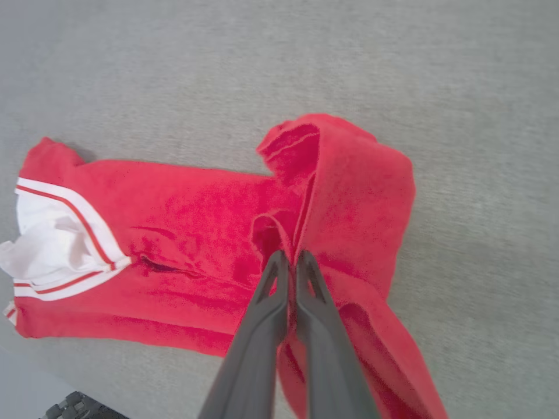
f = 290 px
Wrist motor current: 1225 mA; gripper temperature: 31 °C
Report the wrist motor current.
1225 mA

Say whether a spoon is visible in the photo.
No, there is no spoon in view.

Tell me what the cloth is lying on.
The cloth is lying on a plain grey surface.

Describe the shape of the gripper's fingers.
Long, narrow and tapered

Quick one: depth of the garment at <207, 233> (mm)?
195 mm

